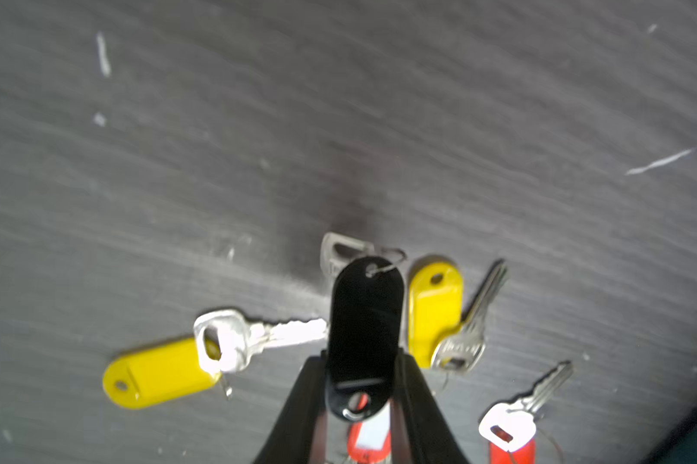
The TCP must translate sideways to align with the silver key at pixel (243, 339), by 0.044 m left.
To be level with the silver key at pixel (243, 339), the gripper must still advance 0.020 m.
